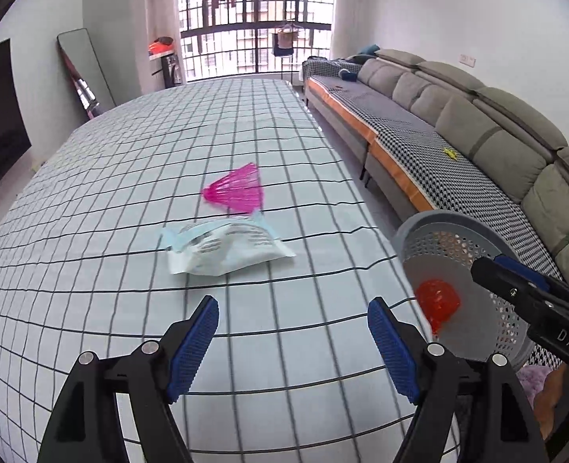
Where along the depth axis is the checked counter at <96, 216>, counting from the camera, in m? 0.271
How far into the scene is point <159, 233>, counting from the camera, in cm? 24.7
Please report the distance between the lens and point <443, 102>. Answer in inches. 48.4
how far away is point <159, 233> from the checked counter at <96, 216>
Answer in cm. 13.4
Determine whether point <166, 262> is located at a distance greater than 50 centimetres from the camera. no
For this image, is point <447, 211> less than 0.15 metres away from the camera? no
